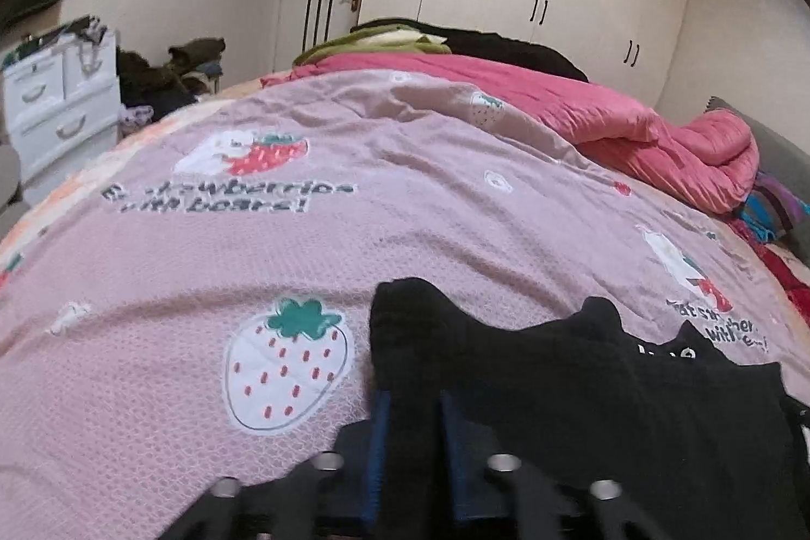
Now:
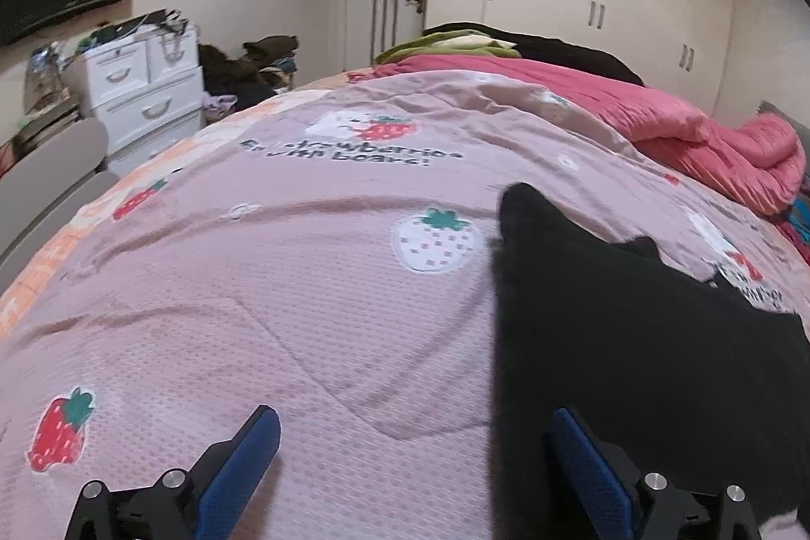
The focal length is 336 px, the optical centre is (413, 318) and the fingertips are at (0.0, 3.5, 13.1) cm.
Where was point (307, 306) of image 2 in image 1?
[121, 492]
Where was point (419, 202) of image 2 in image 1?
[268, 291]
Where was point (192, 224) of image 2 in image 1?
[27, 336]
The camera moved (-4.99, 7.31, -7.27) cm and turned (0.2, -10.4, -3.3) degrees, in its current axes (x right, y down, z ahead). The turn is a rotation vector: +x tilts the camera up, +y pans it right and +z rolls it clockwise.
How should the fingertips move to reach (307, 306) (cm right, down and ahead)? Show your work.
In image 1: (121, 492)
Lens distortion: too large to triangulate
Estimated depth ≈ 17.9 cm
Right of the camera ≈ -5.9 cm
Down from the camera ≈ -0.7 cm
Offset = (right, down, depth) − fingertips = (-5.9, -0.7, 17.9) − (0.0, 3.5, 13.1) = (-5.9, -4.2, 4.8) cm
Between the fingers? no
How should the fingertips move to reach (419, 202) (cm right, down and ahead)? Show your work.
In image 1: (268, 291)
Lens distortion: small
Corrected for the turn = (268, 291) rotated by (-0.2, 10.4, 3.3) degrees = (337, 288)
Shift in y = 288 − 202 = 86 px
Pixels from centre = 288 − 318 = -30 px
Depth = (focal length × move down − pixels from centre × move ahead) / shift = (336 × 7.31 − (-30) × (-7.27)) / 86 = (2456.16 − 218.1) / 86 = 2238.06 / 86 = 26.0 cm
Right of the camera ≈ 0.5 cm
Down from the camera ≈ -9.3 cm
Offset = (right, down, depth) − fingertips = (0.5, -9.3, 26.0) − (0.0, 3.5, 13.1) = (0.5, -12.8, 12.9) cm
Between the fingers? no
